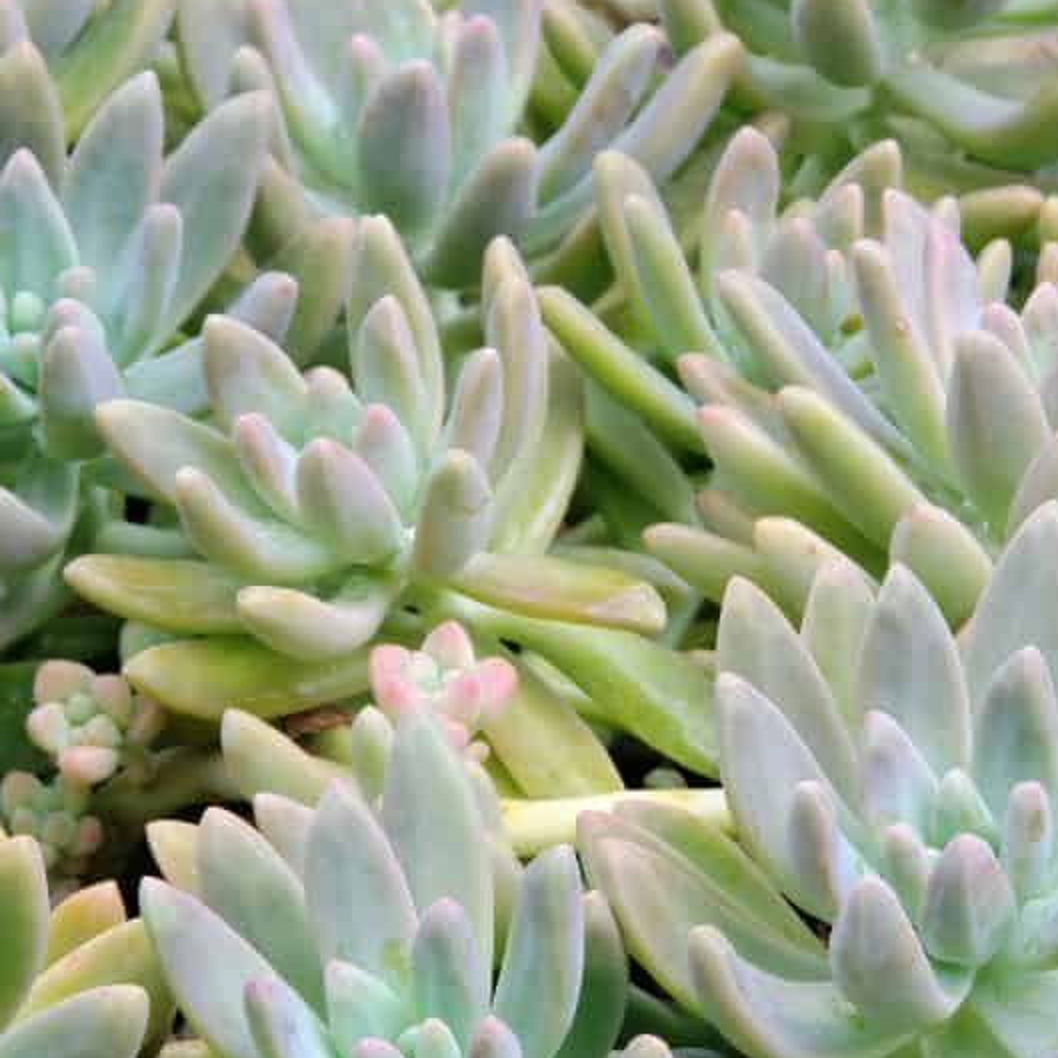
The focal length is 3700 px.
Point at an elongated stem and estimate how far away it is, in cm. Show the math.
Position in the image: (569, 811)
Edge pixels: (505, 825), (727, 797)
Span in pixels = √((727 − 505)² + (825 − 797)²) = 224 px
Real span ≈ 3.3 cm
Distance from the camera = focal length × real span / span in pixels = 3700 × 3.3 / 224 = 54.5 cm
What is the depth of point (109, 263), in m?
0.577
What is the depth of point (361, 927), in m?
0.482
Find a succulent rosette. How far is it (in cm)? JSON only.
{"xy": [985, 903], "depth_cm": 48.0}
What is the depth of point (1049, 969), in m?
0.495
